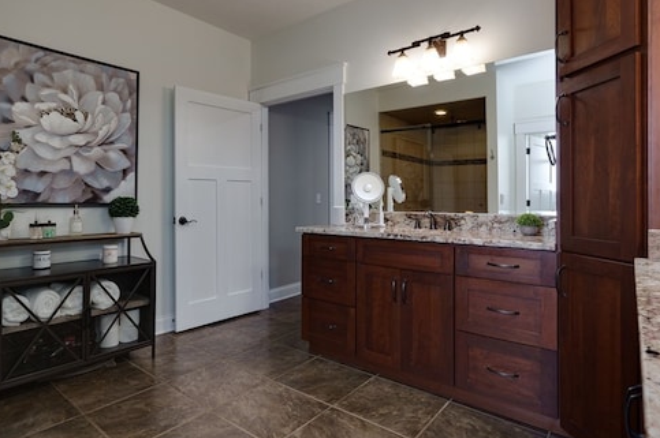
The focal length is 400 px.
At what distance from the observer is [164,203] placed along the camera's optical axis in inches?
125

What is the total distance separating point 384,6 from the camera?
3006mm

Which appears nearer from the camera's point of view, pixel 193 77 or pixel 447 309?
pixel 447 309

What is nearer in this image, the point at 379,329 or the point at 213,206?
the point at 379,329

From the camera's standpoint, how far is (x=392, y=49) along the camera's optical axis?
2980mm

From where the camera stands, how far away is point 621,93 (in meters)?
1.46

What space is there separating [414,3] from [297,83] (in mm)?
1164

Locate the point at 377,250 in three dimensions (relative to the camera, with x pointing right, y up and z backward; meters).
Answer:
(0.28, -0.18, -2.48)

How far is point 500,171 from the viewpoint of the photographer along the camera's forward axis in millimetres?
2580

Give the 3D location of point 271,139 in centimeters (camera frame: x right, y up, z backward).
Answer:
(-63, 85, -415)

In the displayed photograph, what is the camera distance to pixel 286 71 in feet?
11.8

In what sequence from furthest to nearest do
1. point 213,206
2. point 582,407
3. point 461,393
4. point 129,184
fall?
point 213,206, point 129,184, point 461,393, point 582,407

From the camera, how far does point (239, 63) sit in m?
3.77

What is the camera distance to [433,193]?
2879mm

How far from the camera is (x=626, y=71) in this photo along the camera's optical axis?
4.67ft

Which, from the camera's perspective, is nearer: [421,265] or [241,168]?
[421,265]

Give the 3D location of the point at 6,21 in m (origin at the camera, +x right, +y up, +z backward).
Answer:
(-2.00, 1.22, -2.22)

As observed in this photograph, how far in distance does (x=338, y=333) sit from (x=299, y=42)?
2.50m

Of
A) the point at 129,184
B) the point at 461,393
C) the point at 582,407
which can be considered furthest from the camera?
the point at 129,184

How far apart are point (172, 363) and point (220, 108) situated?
2.10 meters

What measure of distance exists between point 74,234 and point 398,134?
2.36m

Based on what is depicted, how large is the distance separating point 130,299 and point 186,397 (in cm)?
83

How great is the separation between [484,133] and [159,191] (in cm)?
244
